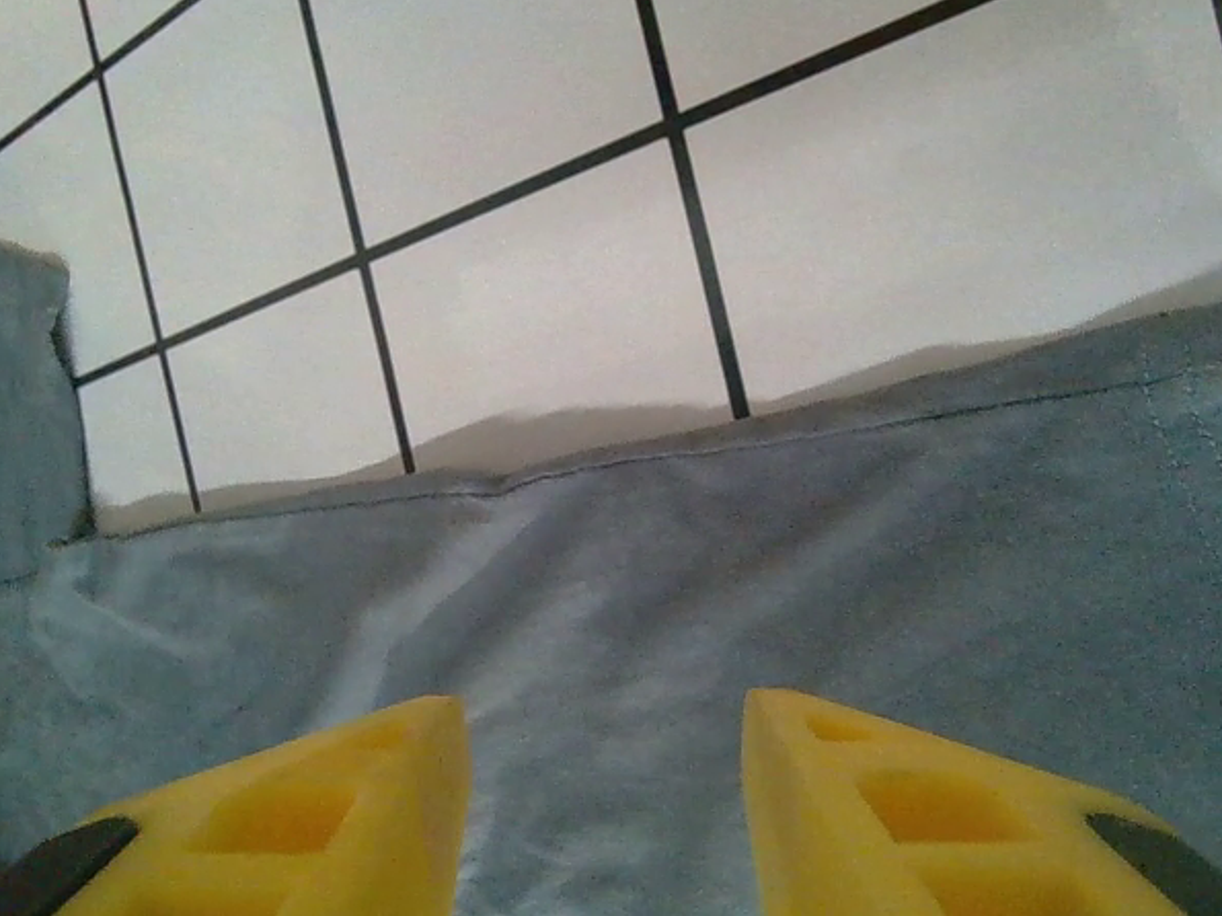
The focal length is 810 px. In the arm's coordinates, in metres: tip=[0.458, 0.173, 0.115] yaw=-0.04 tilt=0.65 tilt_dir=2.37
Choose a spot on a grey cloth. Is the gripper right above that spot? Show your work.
Grey cloth: at (752, 551)
Going straight down, the gripper lands at: (819, 569)
Error right in the picture ≈ -0.015 m
Error up in the picture ≈ 0.003 m
Picture right, in the arm's axes = (cos(yaw), sin(yaw)) = (cos(-0.04), sin(-0.04)) = (0.999, -0.040)
Picture up, in the arm's axes = (-sin(yaw), cos(yaw)) = (0.040, 0.999)
Move = error right × picture right + error up × picture up = -0.015 × (0.999, -0.040) + 0.003 × (0.040, 0.999) = (-0.015, 0.004) m
New position = tip + move = (0.458, 0.173) + (-0.015, 0.004) = (0.443, 0.177) m
Distance to move = √((-0.015)² + 0.004²) = 0.016 m
Lined up (within 0.02 m)? 0.016 < 0.02, so yes
